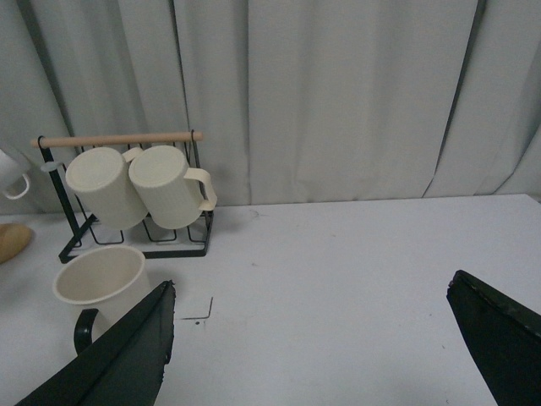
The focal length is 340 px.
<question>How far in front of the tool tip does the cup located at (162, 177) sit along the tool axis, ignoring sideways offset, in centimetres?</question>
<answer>roughly 30.6 centimetres</answer>
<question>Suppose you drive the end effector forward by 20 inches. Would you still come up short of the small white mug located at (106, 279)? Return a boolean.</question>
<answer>false</answer>
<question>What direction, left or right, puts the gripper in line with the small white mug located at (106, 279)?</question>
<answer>left</answer>
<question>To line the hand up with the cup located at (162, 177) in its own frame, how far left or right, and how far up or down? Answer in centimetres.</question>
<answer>left: 14.4 centimetres; down: 10.8 centimetres</answer>
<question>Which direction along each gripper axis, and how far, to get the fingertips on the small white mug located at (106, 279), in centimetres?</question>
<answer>left: 20.5 centimetres; down: 20.5 centimetres; forward: 22.5 centimetres</answer>
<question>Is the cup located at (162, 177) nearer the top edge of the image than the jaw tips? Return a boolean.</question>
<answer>true</answer>
